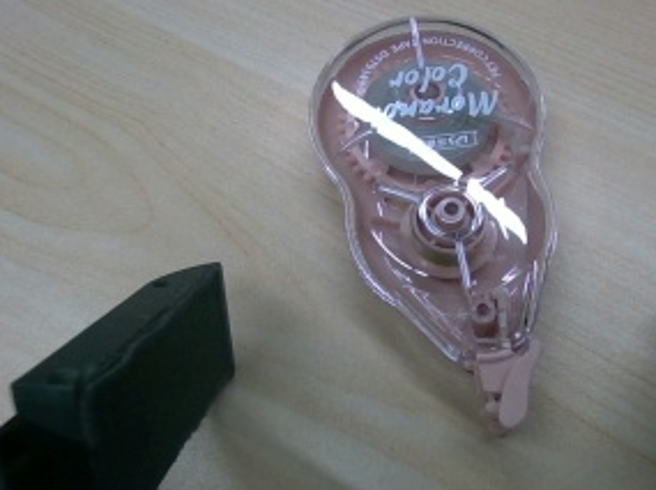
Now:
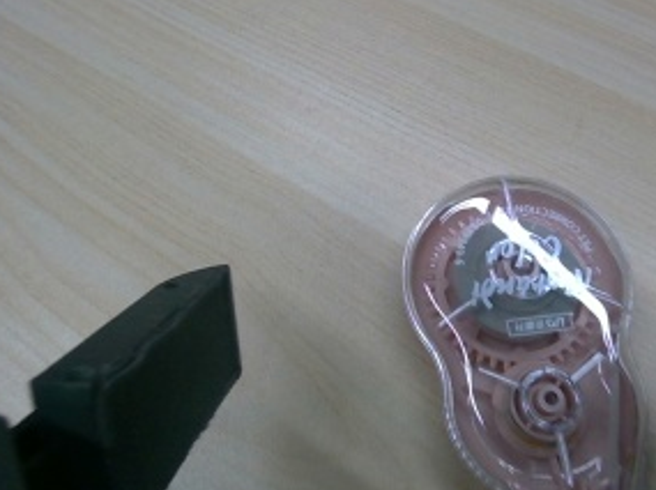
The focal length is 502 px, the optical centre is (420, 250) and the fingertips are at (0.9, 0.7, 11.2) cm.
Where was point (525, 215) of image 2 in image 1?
[432, 45]
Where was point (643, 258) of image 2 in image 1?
[565, 101]
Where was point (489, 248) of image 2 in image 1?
[394, 77]
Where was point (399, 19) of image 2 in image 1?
out of view
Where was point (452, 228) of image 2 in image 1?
[361, 70]
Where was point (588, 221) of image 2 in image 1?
[497, 52]
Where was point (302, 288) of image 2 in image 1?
[215, 144]
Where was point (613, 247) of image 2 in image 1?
[523, 74]
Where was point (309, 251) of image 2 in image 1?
[223, 111]
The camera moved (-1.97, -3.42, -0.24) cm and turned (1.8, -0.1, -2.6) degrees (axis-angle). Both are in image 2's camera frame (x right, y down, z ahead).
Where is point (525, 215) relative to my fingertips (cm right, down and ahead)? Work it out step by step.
In image 1: (432, 45)
Lens distortion: small
Corrected for the turn = (432, 45) rotated by (-1.8, 0.1, 2.6) degrees = (442, 64)
Disparity in y = 64 − 215 = -151 px
Pixels from centre = 64 − 250 = -186 px
Depth = (focal length × move down − pixels from centre × move ahead) / disparity = (502 × (-3.42) − (-186) × (-0.24)) / (-151) = (-1716.84 − 44.64) / (-151) = -1761.48 / (-151) = 11.7 cm
Right of the camera = (x − centre x) × depth / focal length = (525 − 420) × 11.7 / 502 = 2.4 cm
Down from the camera = (y − centre y) × depth / focal length = (215 − 250) × 11.7 / 502 = -0.8 cm
Offset = (right, down, depth) − fingertips = (2.4, -0.8, 11.7) − (0.9, 0.7, 11.2) = (1.5, -1.5, 0.5) cm
Between the fingers? maybe
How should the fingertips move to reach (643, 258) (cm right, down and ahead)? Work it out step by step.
In image 1: (565, 101)
Lens distortion: small
Corrected for the turn = (565, 101) rotated by (-1.8, 0.1, 2.6) degrees = (571, 125)
Disparity in y = 125 − 258 = -133 px
Pixels from centre = 125 − 250 = -125 px
Depth = (focal length × move down − pixels from centre × move ahead) / disparity = (502 × (-3.42) − (-125) × (-0.24)) / (-133) = (-1716.84 − 30) / (-133) = -1746.84 / (-133) = 13.1 cm
Right of the camera = (x − centre x) × depth / focal length = (643 − 420) × 13.1 / 502 = 5.8 cm
Down from the camera = (y − centre y) × depth / focal length = (258 − 250) × 13.1 / 502 = 0.2 cm
Offset = (right, down, depth) − fingertips = (5.8, 0.2, 13.1) − (0.9, 0.7, 11.2) = (4.9, -0.5, 1.9) cm
Between the fingers? no
